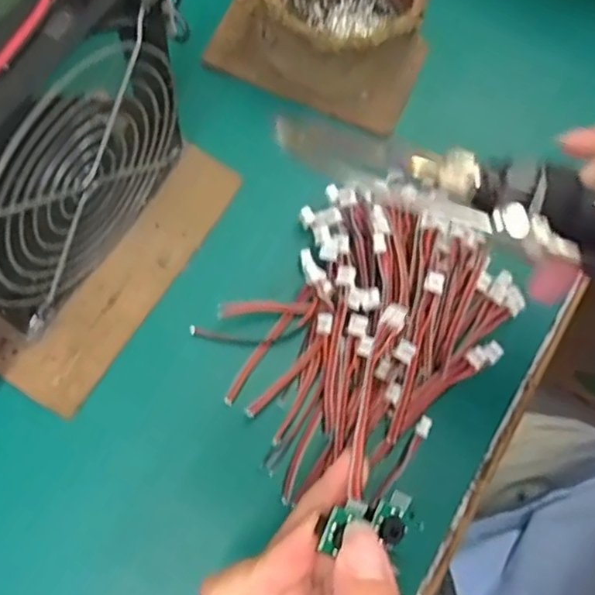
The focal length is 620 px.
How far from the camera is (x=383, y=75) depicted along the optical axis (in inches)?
12.78

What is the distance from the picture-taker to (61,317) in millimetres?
282

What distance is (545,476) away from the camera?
1.446ft

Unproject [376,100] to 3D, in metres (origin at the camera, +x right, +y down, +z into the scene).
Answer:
(0.041, -0.104, 0.331)

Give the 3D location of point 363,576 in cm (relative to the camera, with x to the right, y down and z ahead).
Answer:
(1.8, 7.8, 17.5)

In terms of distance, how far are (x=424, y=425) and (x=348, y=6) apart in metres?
0.23

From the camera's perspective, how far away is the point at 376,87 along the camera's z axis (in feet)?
1.08

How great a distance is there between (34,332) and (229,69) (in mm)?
172

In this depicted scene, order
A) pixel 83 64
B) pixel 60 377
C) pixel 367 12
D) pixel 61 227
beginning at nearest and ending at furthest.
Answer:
pixel 83 64 < pixel 61 227 < pixel 60 377 < pixel 367 12

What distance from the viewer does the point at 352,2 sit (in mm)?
350

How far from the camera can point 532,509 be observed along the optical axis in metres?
0.42

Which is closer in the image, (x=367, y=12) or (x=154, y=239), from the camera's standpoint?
(x=154, y=239)

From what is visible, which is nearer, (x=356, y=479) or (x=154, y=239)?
(x=356, y=479)

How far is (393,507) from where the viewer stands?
19.4cm

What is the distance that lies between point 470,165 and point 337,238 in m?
0.11

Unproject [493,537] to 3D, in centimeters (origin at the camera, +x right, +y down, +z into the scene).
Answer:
(12.5, 15.4, 41.2)

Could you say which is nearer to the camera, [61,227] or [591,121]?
[61,227]

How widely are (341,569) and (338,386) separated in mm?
107

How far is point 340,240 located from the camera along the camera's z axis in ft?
0.95

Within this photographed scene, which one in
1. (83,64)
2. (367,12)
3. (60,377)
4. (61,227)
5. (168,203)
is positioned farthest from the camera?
(367,12)

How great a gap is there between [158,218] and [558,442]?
33.6cm

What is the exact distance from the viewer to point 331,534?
18.5cm

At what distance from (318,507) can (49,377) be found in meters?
0.14
